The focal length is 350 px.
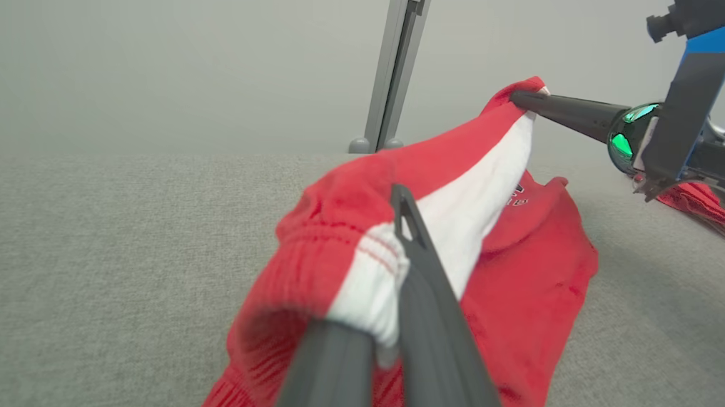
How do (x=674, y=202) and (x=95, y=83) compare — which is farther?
(x=95, y=83)

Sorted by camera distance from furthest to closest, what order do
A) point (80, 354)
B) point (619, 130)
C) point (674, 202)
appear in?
point (674, 202), point (619, 130), point (80, 354)

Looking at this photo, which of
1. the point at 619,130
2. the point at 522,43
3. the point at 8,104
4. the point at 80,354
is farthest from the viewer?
the point at 522,43

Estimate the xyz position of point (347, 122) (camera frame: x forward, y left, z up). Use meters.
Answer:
(0.634, 0.028, 0.148)

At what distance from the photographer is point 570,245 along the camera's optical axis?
24.8 centimetres

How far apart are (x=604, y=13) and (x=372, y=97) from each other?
47.9 cm

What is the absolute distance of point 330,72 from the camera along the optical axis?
569mm

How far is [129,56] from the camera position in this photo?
0.497 metres

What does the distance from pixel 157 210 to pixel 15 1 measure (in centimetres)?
43.6

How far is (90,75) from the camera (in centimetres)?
50.2

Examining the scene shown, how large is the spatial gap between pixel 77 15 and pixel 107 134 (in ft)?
0.571

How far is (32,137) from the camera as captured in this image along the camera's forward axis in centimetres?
53.7

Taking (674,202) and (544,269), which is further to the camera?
(674,202)

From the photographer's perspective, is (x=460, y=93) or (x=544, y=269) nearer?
(x=544, y=269)

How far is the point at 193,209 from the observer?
248 mm

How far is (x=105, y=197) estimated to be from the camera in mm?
249

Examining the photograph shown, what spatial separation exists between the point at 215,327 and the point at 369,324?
138mm

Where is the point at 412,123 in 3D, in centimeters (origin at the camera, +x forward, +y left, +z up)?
(67.0, -9.7, 15.7)

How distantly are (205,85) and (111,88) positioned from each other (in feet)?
0.417

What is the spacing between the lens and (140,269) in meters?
0.199

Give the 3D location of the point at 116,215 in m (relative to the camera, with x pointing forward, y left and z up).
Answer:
(0.233, 0.155, -0.007)

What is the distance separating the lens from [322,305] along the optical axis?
0.210ft

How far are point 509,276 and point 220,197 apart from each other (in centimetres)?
20.5
